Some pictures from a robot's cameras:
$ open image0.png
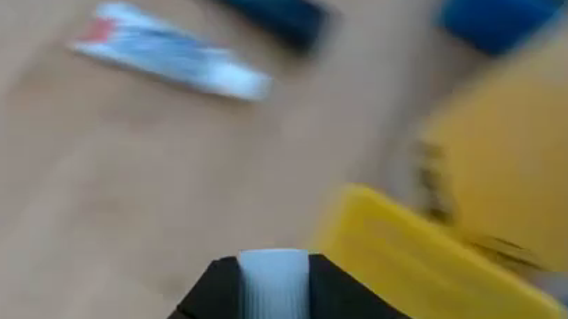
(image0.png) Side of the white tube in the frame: left.
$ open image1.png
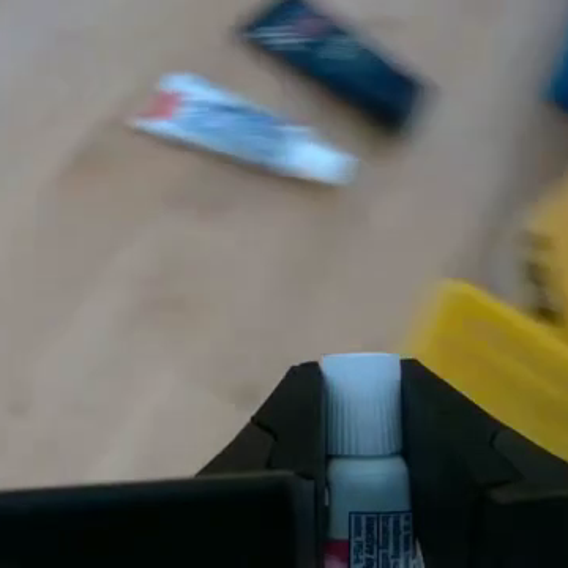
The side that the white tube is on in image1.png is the left.
